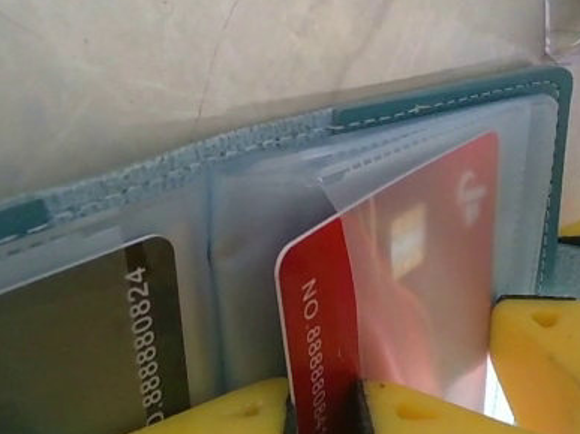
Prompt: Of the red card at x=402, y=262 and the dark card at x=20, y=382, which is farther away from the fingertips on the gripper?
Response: the dark card

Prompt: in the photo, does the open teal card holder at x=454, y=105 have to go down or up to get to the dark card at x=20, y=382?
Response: down

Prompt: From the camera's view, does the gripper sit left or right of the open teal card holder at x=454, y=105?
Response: left

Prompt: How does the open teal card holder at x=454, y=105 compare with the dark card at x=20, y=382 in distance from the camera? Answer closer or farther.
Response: farther

